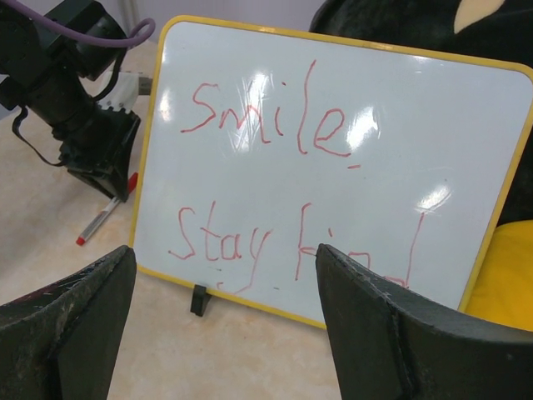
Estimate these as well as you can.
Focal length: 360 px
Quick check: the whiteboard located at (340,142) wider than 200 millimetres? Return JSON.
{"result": true}
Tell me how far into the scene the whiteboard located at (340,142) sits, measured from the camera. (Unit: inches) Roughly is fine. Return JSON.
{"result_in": 13}
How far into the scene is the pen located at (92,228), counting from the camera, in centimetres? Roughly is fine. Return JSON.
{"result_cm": 48}
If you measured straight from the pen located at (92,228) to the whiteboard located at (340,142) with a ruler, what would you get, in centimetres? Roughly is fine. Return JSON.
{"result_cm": 34}
